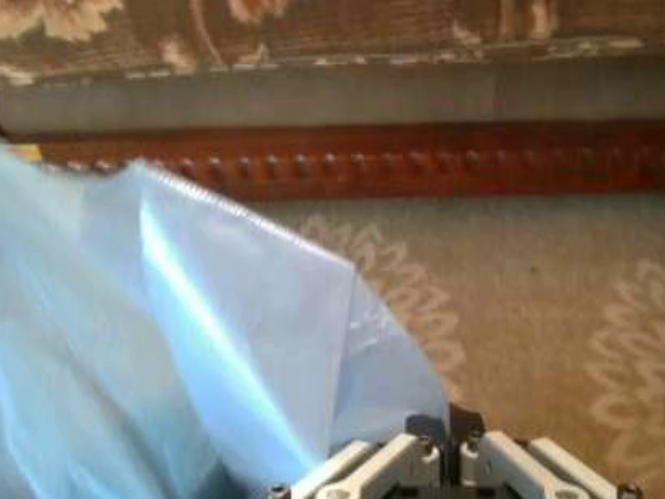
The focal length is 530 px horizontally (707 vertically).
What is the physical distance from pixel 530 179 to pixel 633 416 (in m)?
0.265

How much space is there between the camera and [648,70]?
61.7 centimetres

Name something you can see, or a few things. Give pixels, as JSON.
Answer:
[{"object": "garbage bag", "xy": [113, 356]}]

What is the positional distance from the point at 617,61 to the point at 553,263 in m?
0.225

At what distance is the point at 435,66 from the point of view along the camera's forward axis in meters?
0.646

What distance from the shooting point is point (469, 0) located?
52.4cm

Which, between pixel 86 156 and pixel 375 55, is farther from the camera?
pixel 86 156

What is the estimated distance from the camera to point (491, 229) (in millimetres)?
783

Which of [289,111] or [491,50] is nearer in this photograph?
[491,50]

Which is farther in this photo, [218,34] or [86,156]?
[86,156]

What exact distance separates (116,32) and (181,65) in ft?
0.216

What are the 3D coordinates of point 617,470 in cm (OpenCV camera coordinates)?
(30.7, 18.0, 52.5)

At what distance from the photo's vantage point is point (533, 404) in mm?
594

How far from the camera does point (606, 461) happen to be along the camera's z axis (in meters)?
0.535

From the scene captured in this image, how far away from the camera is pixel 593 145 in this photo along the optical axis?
0.667 metres

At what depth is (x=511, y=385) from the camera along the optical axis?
0.613 meters

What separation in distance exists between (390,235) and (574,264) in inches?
10.80

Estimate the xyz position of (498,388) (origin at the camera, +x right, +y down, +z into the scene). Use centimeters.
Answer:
(20.2, 12.7, 61.4)
